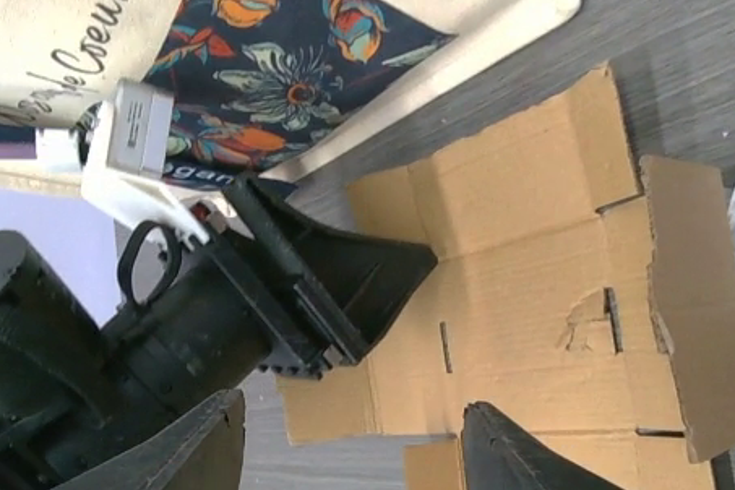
**Of right or left, which half of the picture contains the part of the box at (578,309)?**
Right.

**Which vertical edge of the picture, right or left, is furthest from the box at (578,309)?**
Left.

